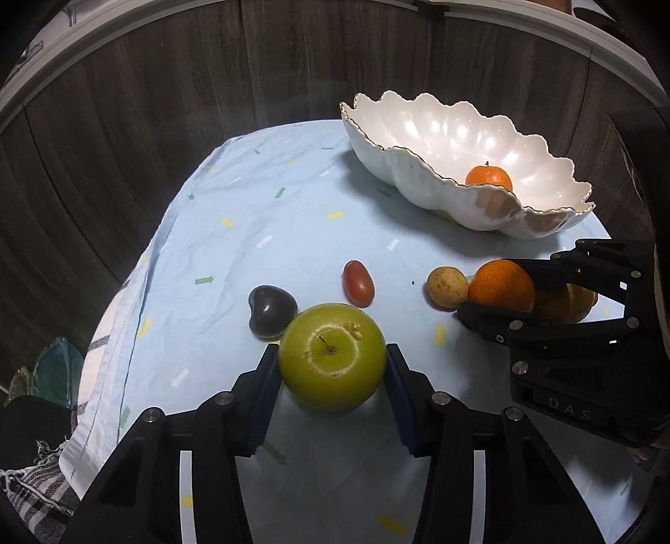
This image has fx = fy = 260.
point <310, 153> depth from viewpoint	0.287m
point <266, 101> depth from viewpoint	0.368m
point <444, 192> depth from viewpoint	0.152m
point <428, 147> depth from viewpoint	0.293m
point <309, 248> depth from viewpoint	0.186m
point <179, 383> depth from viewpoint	0.123m
